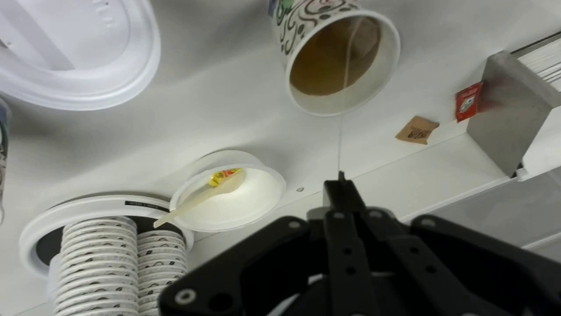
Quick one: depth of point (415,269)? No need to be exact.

About 9cm.

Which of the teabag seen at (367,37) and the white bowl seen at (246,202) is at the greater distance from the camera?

The white bowl.

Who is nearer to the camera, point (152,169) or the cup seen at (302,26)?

The cup seen at (302,26).

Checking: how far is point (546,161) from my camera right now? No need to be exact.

About 48cm.

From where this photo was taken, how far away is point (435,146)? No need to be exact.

About 58cm.

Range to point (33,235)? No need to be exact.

About 40cm.

